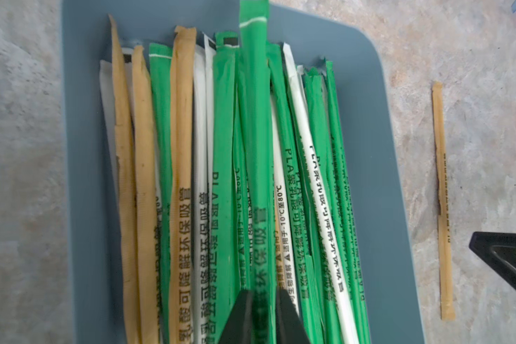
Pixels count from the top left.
Are my fingertips within 0.07 meters of the shallow blue-grey plastic storage box located at (x=153, y=1)? Write 1 for yes and 0 for no. 0
Are my fingertips within 0.05 meters of the green straw located at (x=355, y=281)? Write 1 for yes and 0 for no. 0
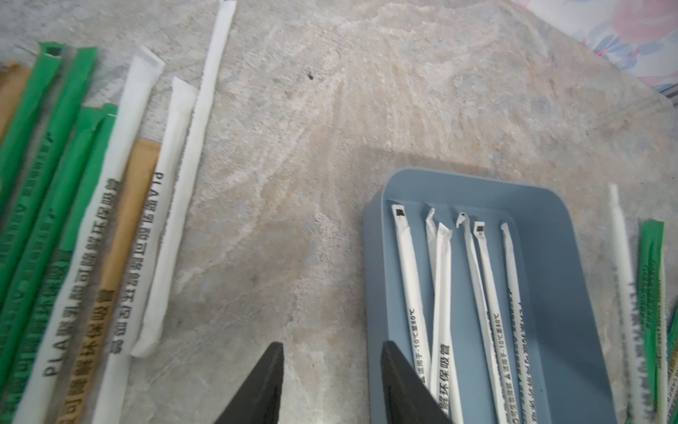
Are my fingertips within 0.1 meters of the blue-grey storage box located at (x=573, y=395)? Write 1 for yes and 0 for no. 0
Are my fingertips within 0.5 meters of the white printed straw located at (x=512, y=272)? Write 1 for yes and 0 for no. 1
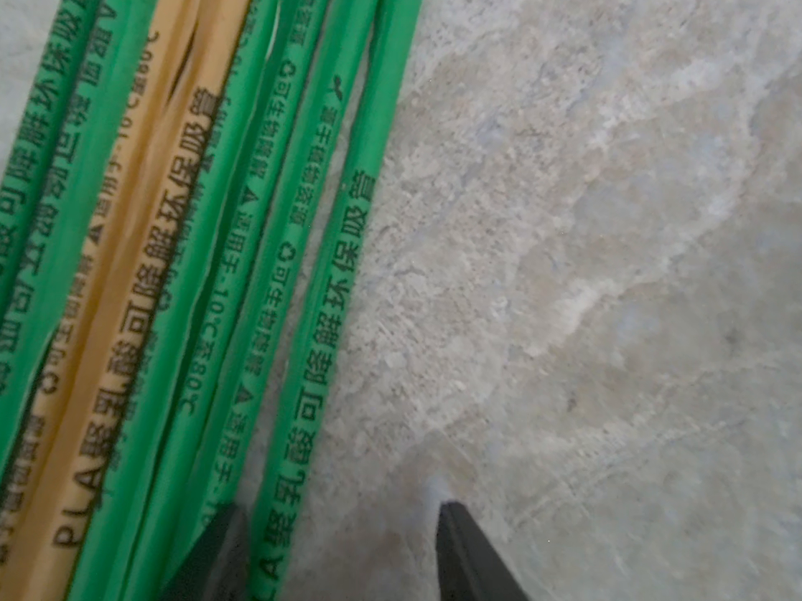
Are my fingertips within 0.07 meters of the green straw located at (x=342, y=238)? Write 1 for yes and 0 for no. 1
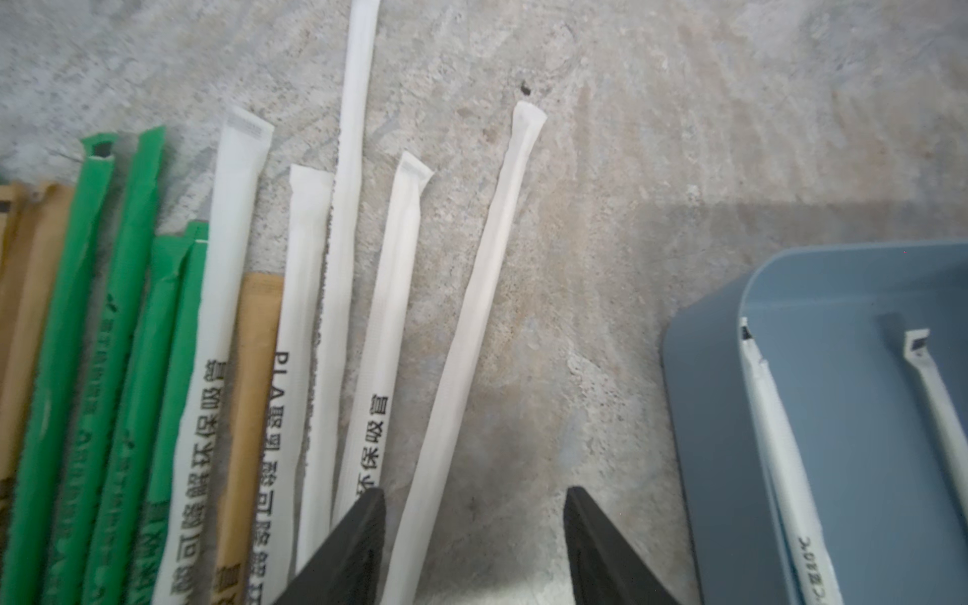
Are my fingertips within 0.03 meters of the white straw located at (x=364, y=450)? Write 1 for yes and 0 for no. 0
